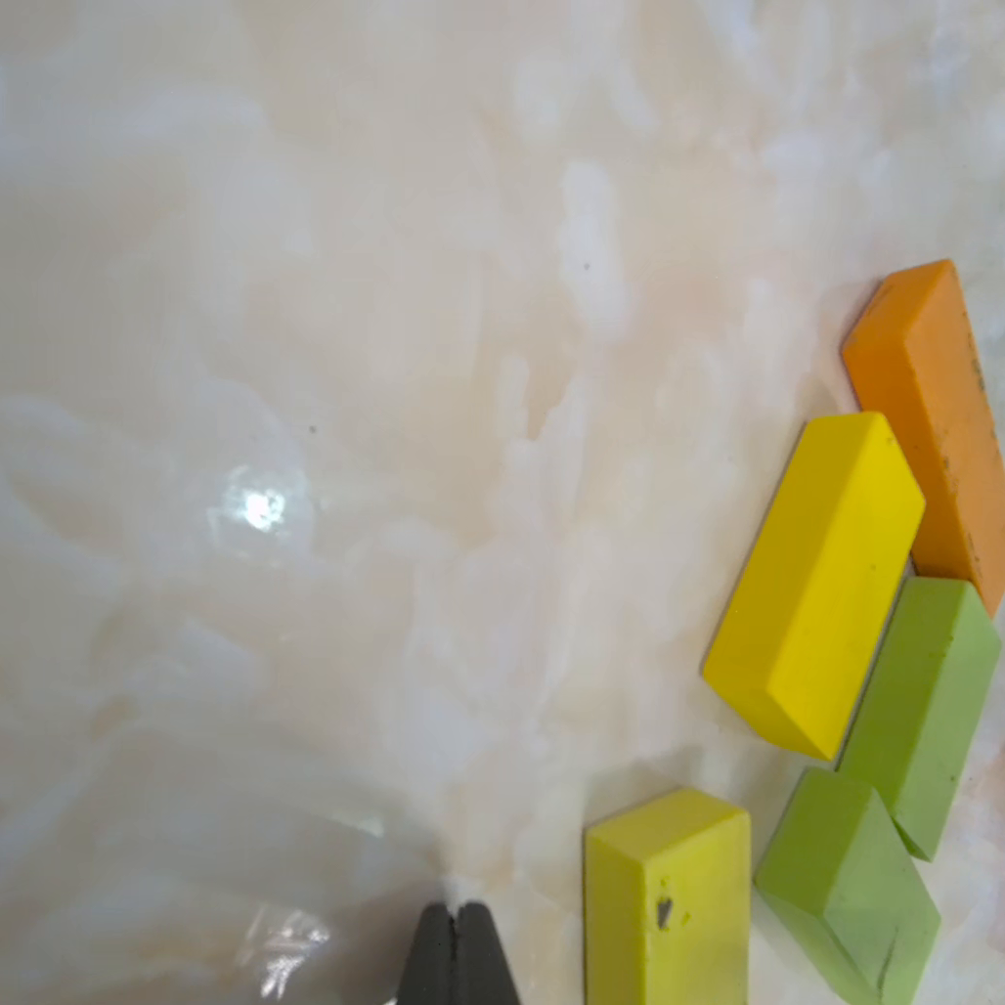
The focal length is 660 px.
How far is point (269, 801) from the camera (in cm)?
8.1
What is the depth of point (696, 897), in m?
0.107
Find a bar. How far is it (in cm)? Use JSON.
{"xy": [669, 974], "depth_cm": 10.4}
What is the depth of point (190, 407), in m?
0.073
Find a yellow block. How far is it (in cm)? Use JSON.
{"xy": [811, 585], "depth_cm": 12.0}
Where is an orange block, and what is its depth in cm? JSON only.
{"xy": [938, 427], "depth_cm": 14.5}
